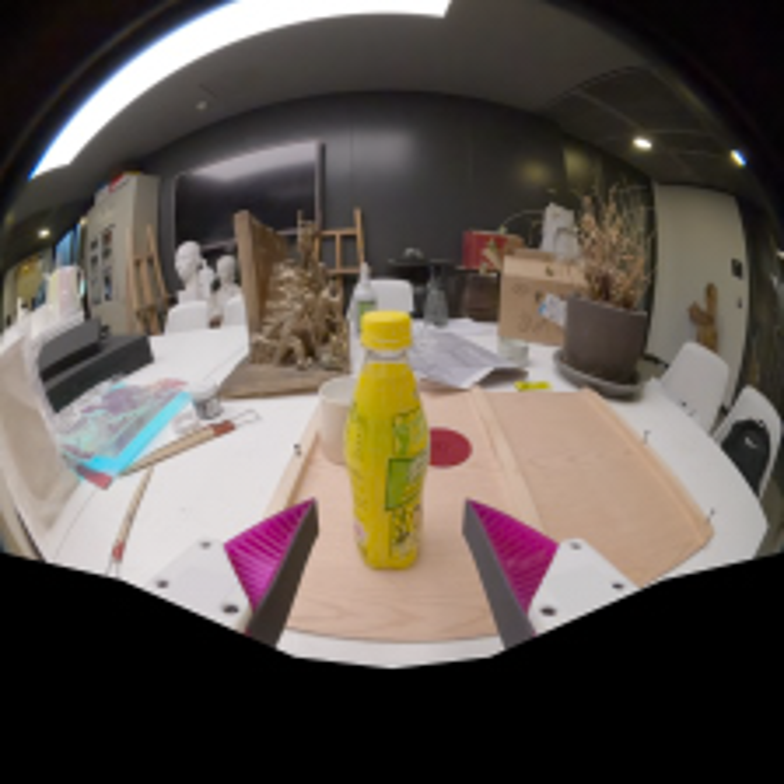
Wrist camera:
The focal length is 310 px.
- Is the yellow bottle more than 10cm wide, edge to edge?
- no
- please estimate depth for the yellow bottle
Give it in cm. Roughly is fine.
- around 19cm
